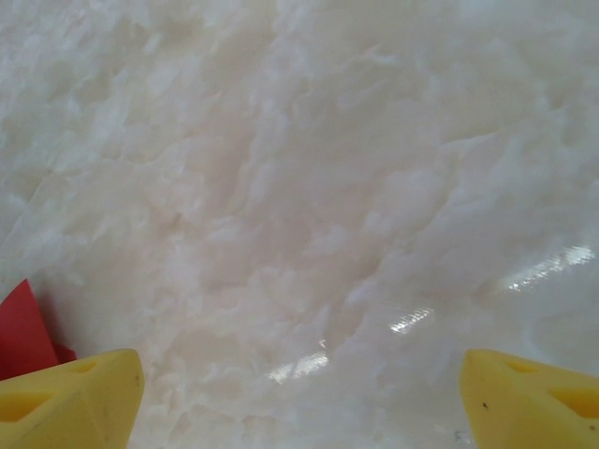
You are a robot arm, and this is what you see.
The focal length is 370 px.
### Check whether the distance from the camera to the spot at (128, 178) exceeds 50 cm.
no

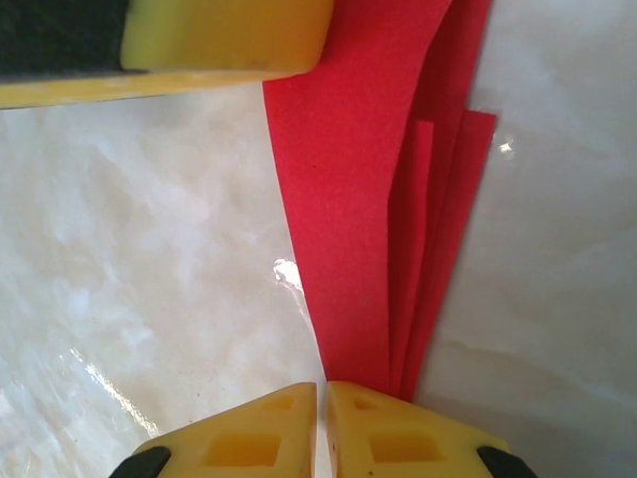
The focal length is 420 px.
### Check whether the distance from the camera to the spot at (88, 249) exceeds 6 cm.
yes

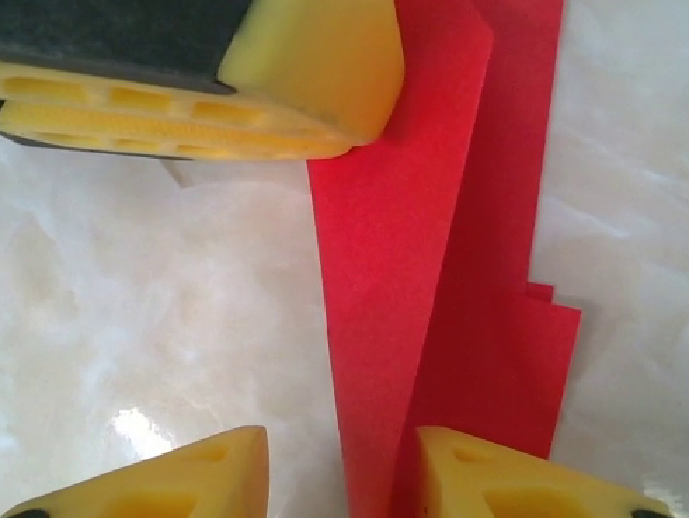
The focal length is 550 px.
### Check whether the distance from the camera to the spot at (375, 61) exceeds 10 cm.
no

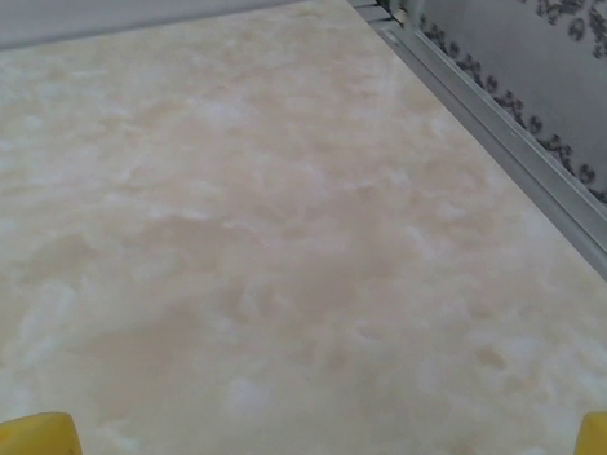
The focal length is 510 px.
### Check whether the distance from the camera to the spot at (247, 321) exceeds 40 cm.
no

